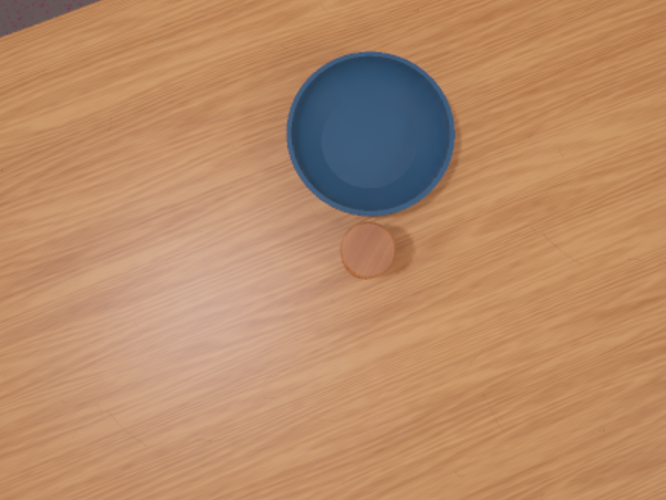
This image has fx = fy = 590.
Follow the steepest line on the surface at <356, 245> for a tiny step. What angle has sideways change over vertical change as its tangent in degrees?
90

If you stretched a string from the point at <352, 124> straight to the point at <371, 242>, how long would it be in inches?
3.5

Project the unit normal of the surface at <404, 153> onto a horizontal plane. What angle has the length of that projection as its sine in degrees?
0

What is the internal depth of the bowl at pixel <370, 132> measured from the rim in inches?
0.9

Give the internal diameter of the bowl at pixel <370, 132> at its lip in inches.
3.6

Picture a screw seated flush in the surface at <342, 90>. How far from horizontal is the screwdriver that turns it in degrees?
58

